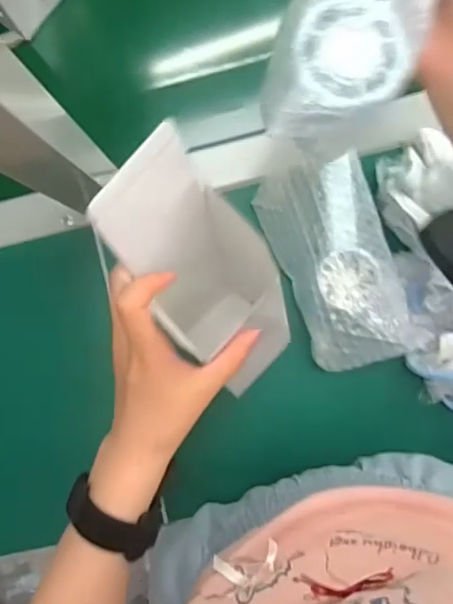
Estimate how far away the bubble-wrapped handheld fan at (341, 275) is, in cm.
47.3
